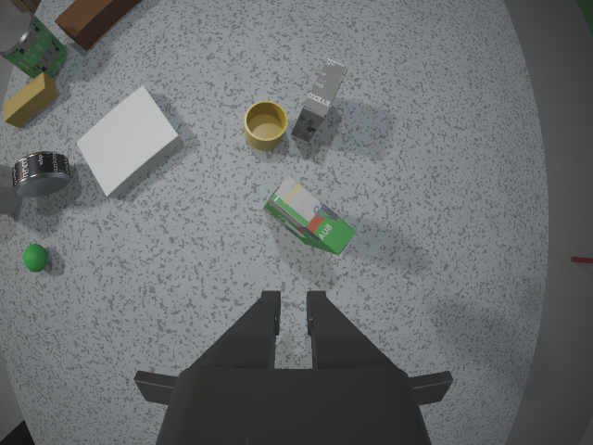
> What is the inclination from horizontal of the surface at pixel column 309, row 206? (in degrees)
around 0°
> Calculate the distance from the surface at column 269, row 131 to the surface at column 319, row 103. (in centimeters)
around 9.5 cm
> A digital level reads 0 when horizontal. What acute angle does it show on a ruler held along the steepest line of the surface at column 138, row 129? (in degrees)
around 0°
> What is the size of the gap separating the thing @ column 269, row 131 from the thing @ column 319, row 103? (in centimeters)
around 0.9 cm
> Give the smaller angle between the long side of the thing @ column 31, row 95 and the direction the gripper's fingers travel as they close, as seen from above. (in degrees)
around 26°
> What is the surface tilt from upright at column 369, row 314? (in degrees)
around 90°
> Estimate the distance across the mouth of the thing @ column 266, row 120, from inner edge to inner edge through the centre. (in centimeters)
around 4.5 cm
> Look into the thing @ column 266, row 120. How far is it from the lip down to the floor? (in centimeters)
around 3.8 cm
